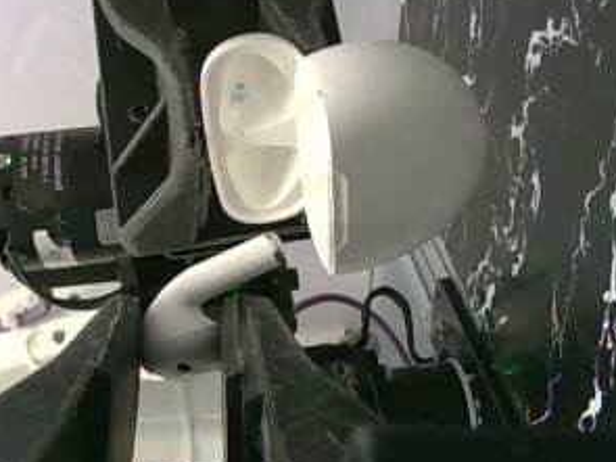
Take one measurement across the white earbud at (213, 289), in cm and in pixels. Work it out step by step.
True size ~ 2.8 cm
Endpoints: (158, 373), (246, 241)
Apparent size = sqrt((246 - 158)**2 + (373 - 241)**2) = 159 px
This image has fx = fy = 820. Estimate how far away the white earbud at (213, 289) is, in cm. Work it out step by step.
Depth = focal length * true size / apparent size = 820 * 2.8 / 159 = 14.4 cm
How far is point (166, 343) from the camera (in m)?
0.143
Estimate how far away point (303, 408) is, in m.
0.089
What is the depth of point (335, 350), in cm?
55.0
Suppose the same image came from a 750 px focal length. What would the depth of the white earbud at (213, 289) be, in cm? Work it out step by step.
Depth = focal length * true size / apparent size = 750 * 2.8 / 159 = 13.2 cm
